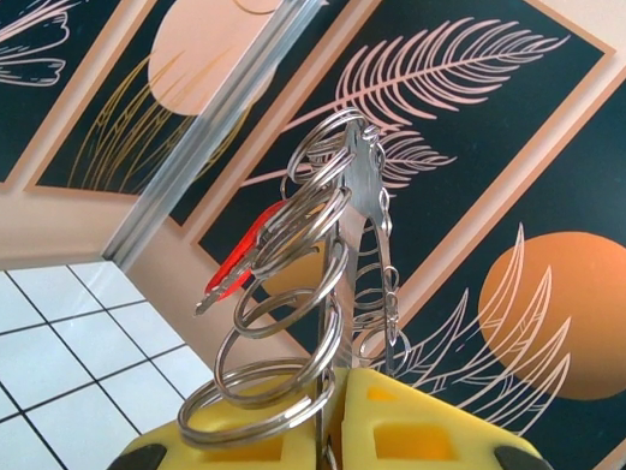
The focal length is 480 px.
From the look of it, the point at (x=411, y=347) is 717 mm from the camera.
The range from the camera to the point at (x=554, y=384) is 652 mm.
The point at (x=345, y=429) is at a depth of 69 mm.
